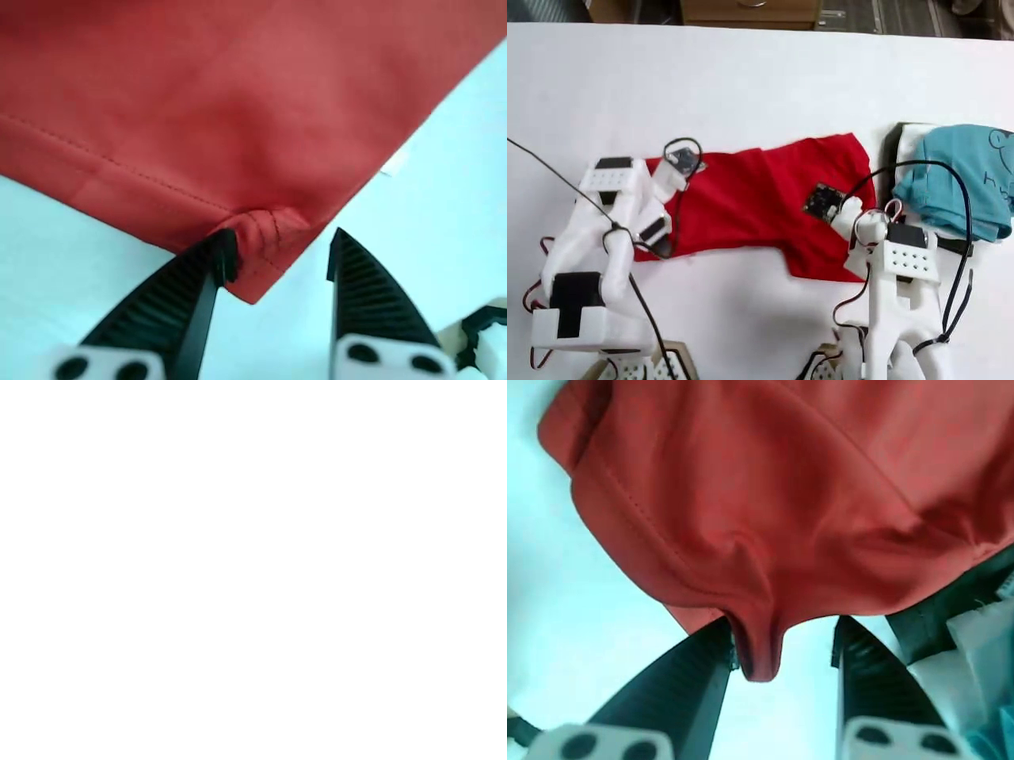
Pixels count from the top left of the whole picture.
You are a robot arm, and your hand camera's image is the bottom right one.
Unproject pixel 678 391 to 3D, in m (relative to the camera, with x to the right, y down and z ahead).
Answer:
(-0.025, -0.054, 0.114)

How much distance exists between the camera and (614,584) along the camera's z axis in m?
0.14

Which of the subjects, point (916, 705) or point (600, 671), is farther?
point (600, 671)

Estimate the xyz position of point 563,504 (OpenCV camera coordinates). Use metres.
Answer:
(-0.066, -0.022, 0.128)

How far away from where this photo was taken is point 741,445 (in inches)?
4.88

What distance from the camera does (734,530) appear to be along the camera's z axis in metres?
0.13

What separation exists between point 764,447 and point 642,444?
0.04m

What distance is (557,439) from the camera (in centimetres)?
11.6

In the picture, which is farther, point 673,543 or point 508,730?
point 508,730

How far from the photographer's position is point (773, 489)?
130 millimetres

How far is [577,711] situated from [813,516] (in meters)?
0.12

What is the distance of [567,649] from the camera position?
14.5 cm

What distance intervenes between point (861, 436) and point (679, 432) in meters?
0.06

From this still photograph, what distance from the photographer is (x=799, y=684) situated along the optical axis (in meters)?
0.17

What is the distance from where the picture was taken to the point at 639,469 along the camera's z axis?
0.12 metres

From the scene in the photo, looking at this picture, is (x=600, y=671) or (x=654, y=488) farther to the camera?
(x=600, y=671)

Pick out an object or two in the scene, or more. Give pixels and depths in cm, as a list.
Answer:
- red shirt [785, 478]: 12.9 cm

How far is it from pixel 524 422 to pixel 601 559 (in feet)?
0.16
